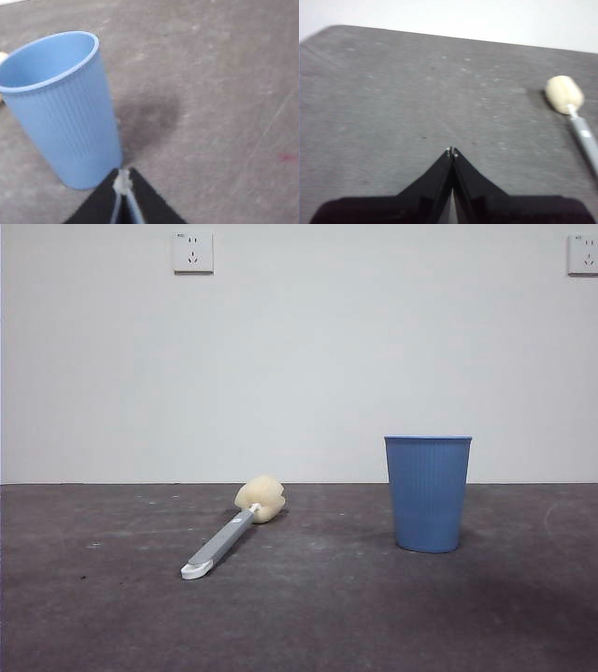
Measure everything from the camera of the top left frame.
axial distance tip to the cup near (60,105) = 13.2cm
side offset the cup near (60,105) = 4.1cm left
